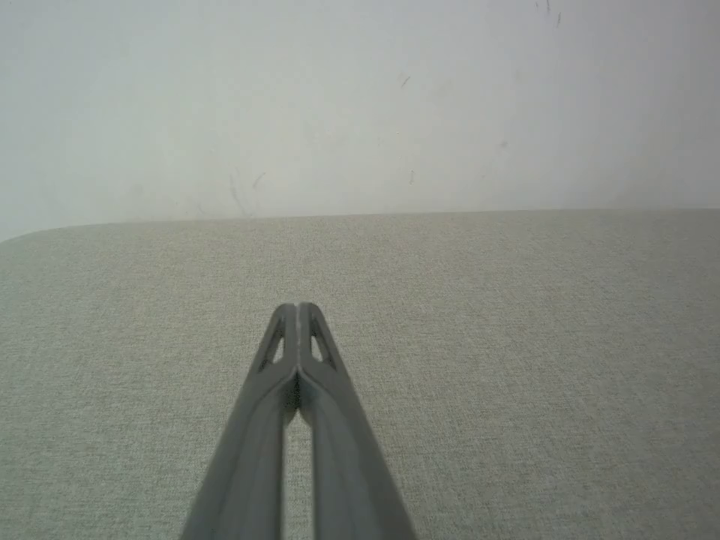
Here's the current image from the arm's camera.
Q: Say the depth of the spot at 50,448. In millimeters, please. A rough figure will do.
A: 177 mm
Q: Say the depth of the spot at 528,283. In millimeters, please. A rough figure will do.
A: 322 mm
Q: Say the depth of the spot at 394,452. In millimeters, please. A rough figure will do.
A: 194 mm
Q: Say the depth of the spot at 597,379. In millimeters, please. A rough figure will do.
A: 241 mm
